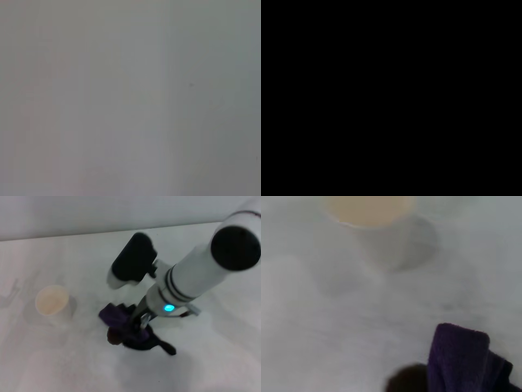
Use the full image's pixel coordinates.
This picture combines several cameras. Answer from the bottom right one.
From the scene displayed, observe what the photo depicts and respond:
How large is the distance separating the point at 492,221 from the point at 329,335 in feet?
0.725

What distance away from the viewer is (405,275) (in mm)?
266

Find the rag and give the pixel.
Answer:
(460, 358)

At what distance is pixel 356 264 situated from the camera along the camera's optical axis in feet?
0.901

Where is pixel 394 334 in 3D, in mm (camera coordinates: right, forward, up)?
(1, 240, -39)

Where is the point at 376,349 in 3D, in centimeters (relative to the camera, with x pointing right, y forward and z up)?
(-1.7, 23.6, -5.2)

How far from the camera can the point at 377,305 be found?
0.833 ft

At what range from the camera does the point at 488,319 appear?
0.241 metres

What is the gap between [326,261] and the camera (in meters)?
0.278

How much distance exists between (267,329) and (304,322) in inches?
1.47

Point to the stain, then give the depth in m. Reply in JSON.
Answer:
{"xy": [447, 306], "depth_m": 0.249}

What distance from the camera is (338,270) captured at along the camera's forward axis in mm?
273

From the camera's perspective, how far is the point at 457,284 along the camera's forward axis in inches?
10.17

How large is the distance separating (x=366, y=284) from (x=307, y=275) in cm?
6.6

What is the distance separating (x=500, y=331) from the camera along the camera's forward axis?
0.235 m

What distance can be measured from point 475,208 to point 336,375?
0.790ft
